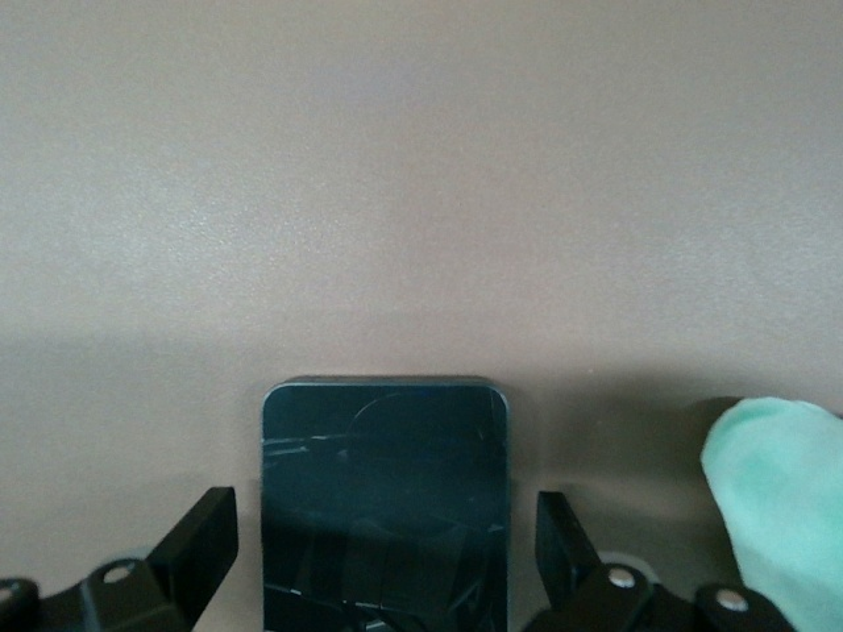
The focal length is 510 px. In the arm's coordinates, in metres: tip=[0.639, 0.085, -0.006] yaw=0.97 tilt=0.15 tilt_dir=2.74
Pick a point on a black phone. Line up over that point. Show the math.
Black phone: pixel (383, 502)
Going straight down, the gripper lands at: (391, 503)
Gap right in the picture ≈ -0.001 m
Gap up in the picture ≈ 0.005 m
Picture right, in the arm's axes = (cos(yaw), sin(yaw)) = (cos(0.97), sin(0.97)) = (0.565, 0.825)
Picture up, in the arm's axes = (-sin(yaw), cos(yaw)) = (-0.825, 0.565)
Move = gap right × picture right + gap up × picture up = -0.001 × (0.565, 0.825) + 0.005 × (-0.825, 0.565) = (-0.005, 0.002) m
Goal = tip + move = (0.639, 0.085) + (-0.005, 0.002) = (0.634, 0.087) m
Length of the move = √((-0.005)² + 0.002²) = 0.005 m
Already lined up (within 0.02 m)? 0.005 < 0.02, so yes
